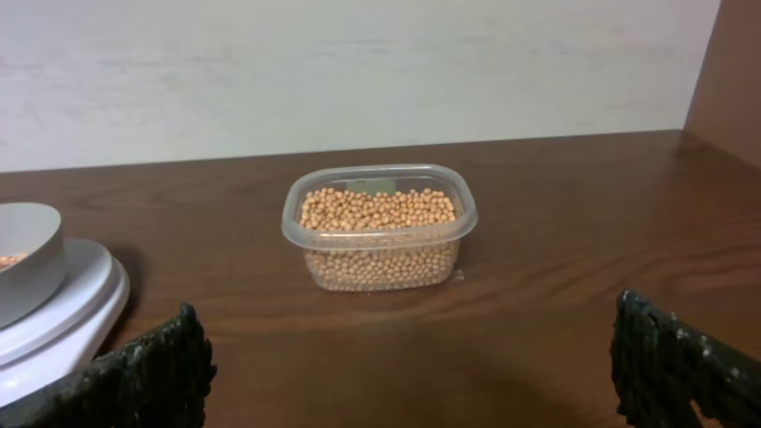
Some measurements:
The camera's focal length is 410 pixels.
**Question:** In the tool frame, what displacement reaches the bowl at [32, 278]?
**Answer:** left: 0.253 m, then down: 0.094 m, then forward: 0.156 m

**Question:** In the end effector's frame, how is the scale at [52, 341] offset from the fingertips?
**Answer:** left: 0.241 m, then down: 0.135 m, then forward: 0.140 m

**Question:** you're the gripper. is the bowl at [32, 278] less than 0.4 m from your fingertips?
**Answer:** yes

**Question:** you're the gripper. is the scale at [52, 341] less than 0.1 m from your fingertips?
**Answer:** no

